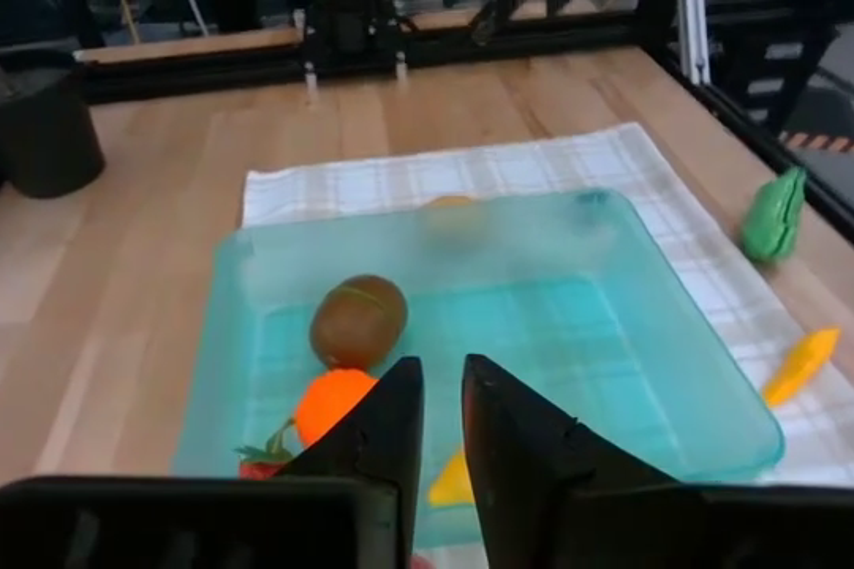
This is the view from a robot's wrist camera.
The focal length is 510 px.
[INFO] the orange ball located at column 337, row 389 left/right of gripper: Left.
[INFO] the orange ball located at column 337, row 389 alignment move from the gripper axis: 1.6 in left / 3.3 in down.
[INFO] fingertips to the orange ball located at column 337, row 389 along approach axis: 5.4 in.
